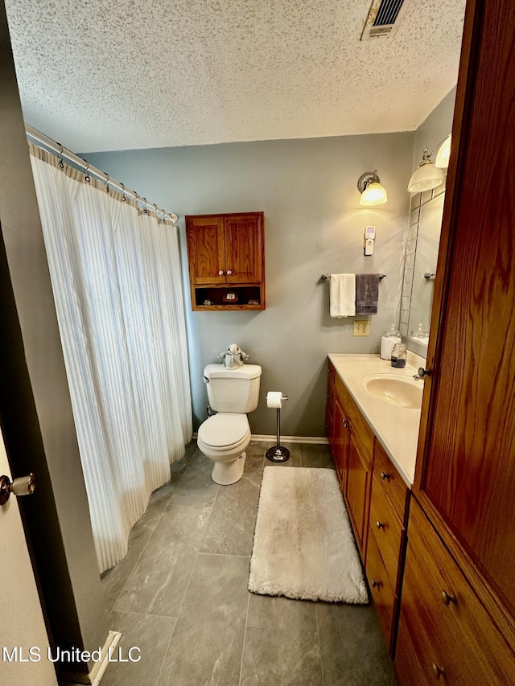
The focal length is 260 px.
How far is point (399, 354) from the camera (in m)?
1.793
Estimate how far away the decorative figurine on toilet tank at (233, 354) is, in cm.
212.5
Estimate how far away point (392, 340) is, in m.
1.961
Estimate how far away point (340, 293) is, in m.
2.031
